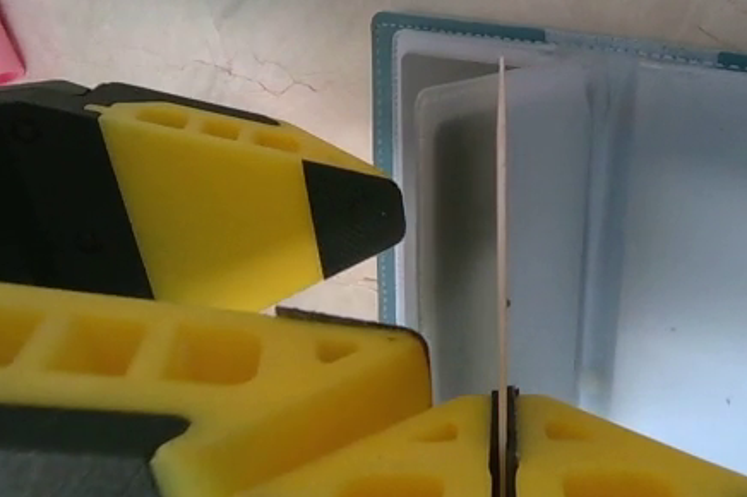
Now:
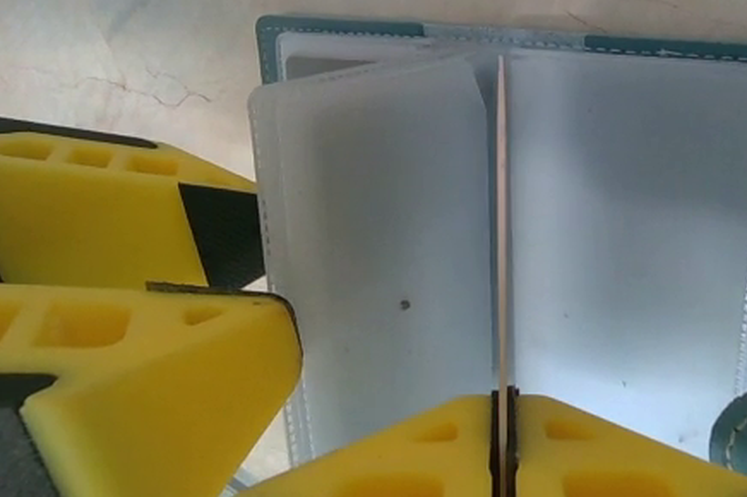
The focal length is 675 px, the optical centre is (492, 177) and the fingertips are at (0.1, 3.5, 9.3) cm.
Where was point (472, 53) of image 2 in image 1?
[596, 63]
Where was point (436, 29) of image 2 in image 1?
[558, 36]
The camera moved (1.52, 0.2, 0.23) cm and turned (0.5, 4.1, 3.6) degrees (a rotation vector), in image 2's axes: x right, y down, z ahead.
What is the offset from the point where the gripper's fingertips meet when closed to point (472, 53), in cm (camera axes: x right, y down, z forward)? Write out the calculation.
Match in image 1: (596, 63)
Lens distortion: small
Corrected for the turn = (596, 63) rotated by (-0.5, -4.1, -3.6) degrees = (540, 65)
Parallax in x = 540 - 472 = 68 px
Pixels from centre = 540 - 492 = 48 px
Depth = (focal length · move right - pixels from centre · move ahead) / parallax = (675 · 1.52 - 48 · 0.23) / 68 = (1026 - 11.04) / 68 = 1014.96 / 68 = 14.9 cm
Right of the camera = (x - centre x) · depth / focal length = (472 - 492) · 14.9 / 675 = -0.4 cm
Down from the camera = (y - centre y) · depth / focal length = (53 - 177) · 14.9 / 675 = -2.7 cm
Offset = (right, down, depth) - fingertips = (-0.4, -2.7, 14.9) - (0.1, 3.5, 9.3) = (-0.5, -6.2, 5.6) cm
Between the fingers? no
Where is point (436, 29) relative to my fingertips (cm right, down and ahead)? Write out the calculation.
Match in image 1: (558, 36)
Lens distortion: small
Corrected for the turn = (558, 36) rotated by (-0.5, -4.1, -3.6) degrees = (501, 40)
Parallax in x = 501 - 436 = 65 px
Pixels from centre = 501 - 492 = 9 px
Depth = (focal length · move right - pixels from centre · move ahead) / parallax = (675 · 1.52 - 9 · 0.23) / 65 = (1026 - 2.07) / 65 = 1023.93 / 65 = 15.8 cm
Right of the camera = (x - centre x) · depth / focal length = (436 - 492) · 15.8 / 675 = -1.3 cm
Down from the camera = (y - centre y) · depth / focal length = (29 - 177) · 15.8 / 675 = -3.5 cm
Offset = (right, down, depth) - fingertips = (-1.3, -3.5, 15.8) - (0.1, 3.5, 9.3) = (-1.4, -7.0, 6.5) cm
Between the fingers? no
